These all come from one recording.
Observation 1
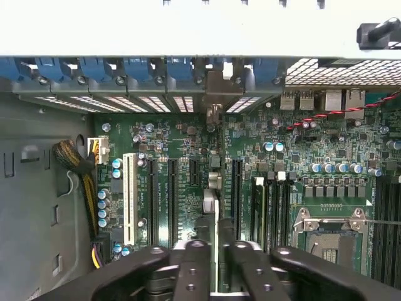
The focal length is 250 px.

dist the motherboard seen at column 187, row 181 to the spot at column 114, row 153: 76 millimetres
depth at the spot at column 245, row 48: 87 millimetres
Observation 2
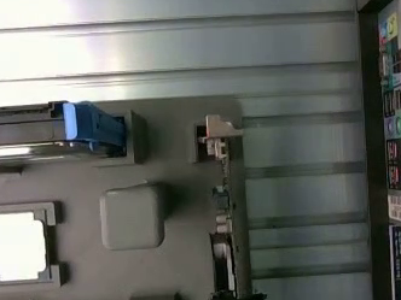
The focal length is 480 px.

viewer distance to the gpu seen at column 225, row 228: 296 millimetres
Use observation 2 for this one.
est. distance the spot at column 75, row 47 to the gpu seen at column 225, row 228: 189 millimetres
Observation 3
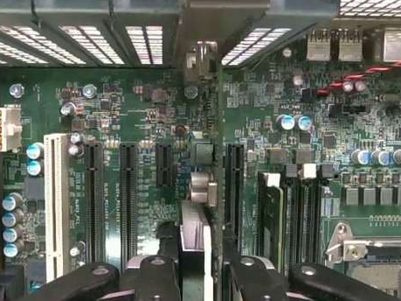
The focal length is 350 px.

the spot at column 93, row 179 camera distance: 197 millimetres
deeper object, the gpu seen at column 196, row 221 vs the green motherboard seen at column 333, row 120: the green motherboard
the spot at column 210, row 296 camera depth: 121 millimetres
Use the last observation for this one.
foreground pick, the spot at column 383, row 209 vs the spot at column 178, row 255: the spot at column 178, row 255
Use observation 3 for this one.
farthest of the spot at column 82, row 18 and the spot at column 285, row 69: the spot at column 285, row 69
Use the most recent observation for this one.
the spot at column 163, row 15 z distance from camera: 93 millimetres
